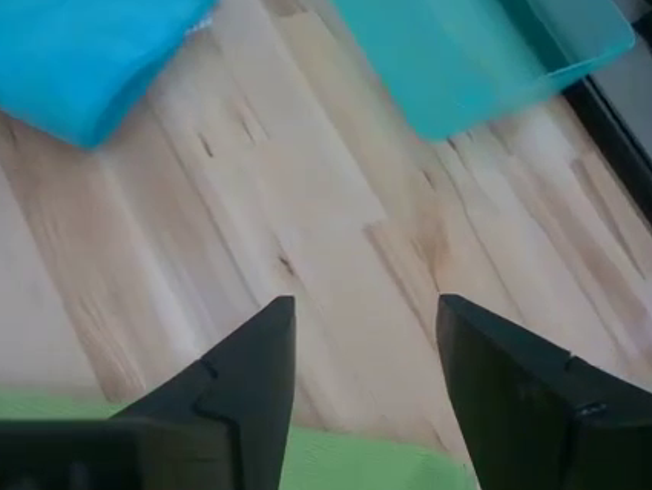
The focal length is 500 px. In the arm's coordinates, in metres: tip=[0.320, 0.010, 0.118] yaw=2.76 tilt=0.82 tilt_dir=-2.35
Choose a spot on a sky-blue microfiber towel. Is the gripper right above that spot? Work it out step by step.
Sky-blue microfiber towel: at (49, 26)
Spot straight below the gripper: (225, 370)
Gap right in the image: about -0.103 m
Gap up in the image: about 0.160 m
Image right, in the arm's axes = (cos(yaw), sin(yaw)) = (cos(2.76), sin(2.76)) = (-0.928, 0.372)
Image up, in the arm's axes = (-sin(yaw), cos(yaw)) = (-0.372, -0.928)
Move = gap right * image right + gap up * image up = -0.103 * (-0.928, 0.372) + 0.160 * (-0.372, -0.928) = (0.036, -0.187) m
Goal = tip + move = (0.320, 0.010) + (0.036, -0.187) = (0.356, -0.177) m
Length of the move = sqrt(0.036^2 + (-0.187)^2) = 0.190 m
Lined up (within 0.02 m)? 0.190 >= 0.02, so no
